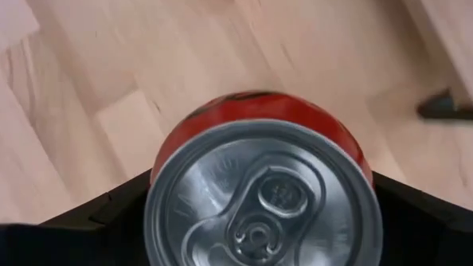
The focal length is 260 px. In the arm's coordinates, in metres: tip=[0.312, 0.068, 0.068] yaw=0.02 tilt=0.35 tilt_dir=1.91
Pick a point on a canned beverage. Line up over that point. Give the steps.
Canned beverage: at (261, 198)
Where the gripper would land: (259, 169)
Error right in the image: about 0.001 m
Error up in the image: about 0.000 m
Image right, in the arm's axes = (cos(yaw), sin(yaw)) = (cos(0.02), sin(0.02)) = (1.000, 0.020)
Image up, in the arm's axes = (-sin(yaw), cos(yaw)) = (-0.020, 1.000)
Move = error right * image right + error up * image up = 0.001 * (1.000, 0.020) + 0.000 * (-0.020, 1.000) = (0.001, 0.000) m
New position = tip + move = (0.312, 0.068) + (0.001, 0.000) = (0.313, 0.068) m
Distance to move = sqrt(0.001^2 + 0.000^2) = 0.001 m
Lined up already (within 0.02 m)? 0.001 < 0.02, so yes
